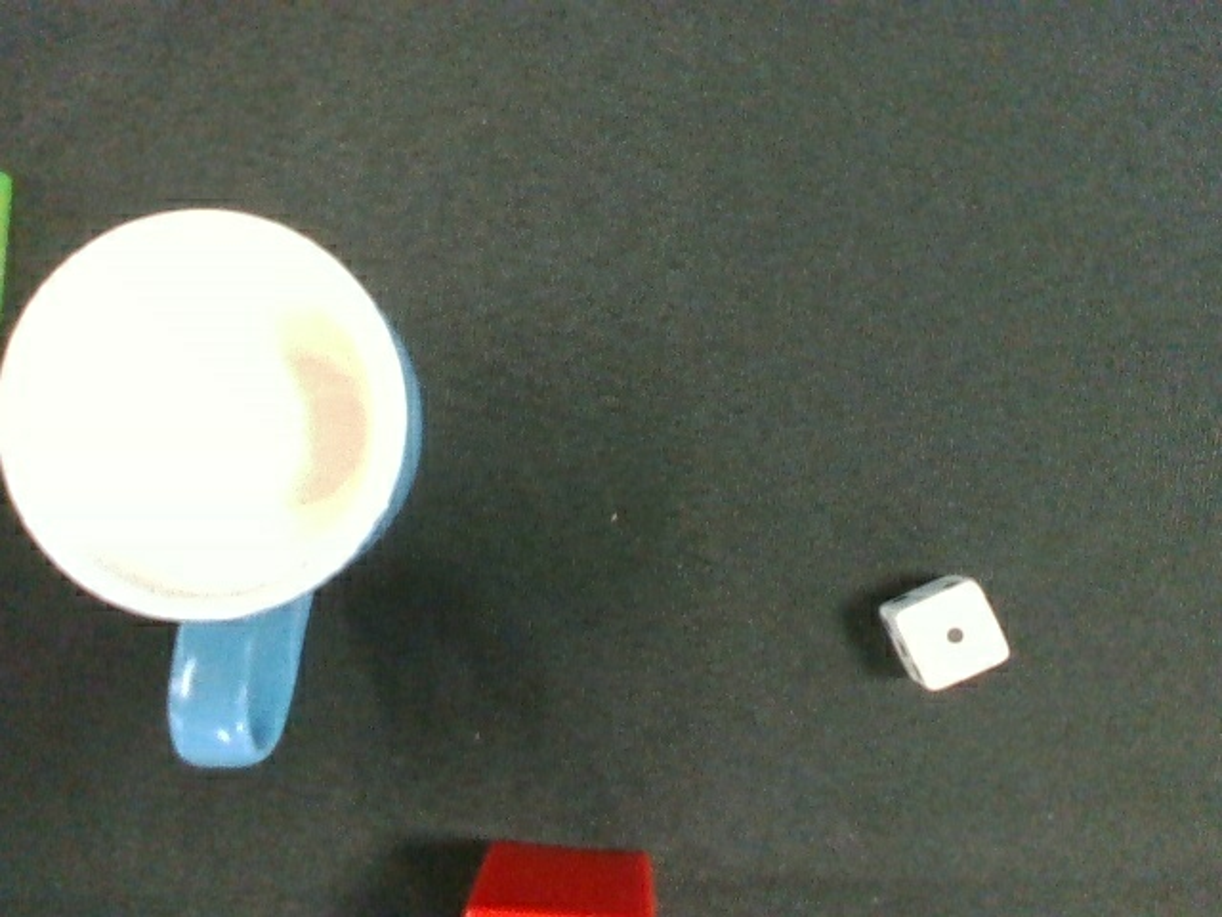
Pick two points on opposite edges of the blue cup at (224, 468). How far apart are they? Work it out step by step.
True span ≈ 6.1 cm
Opposite edges: (66, 576), (402, 347)
Span in the image = √((402 − 66)² + (576 − 347)²) = 407 px
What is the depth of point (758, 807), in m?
0.228
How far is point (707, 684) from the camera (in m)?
0.228
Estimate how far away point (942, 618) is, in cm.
21.2
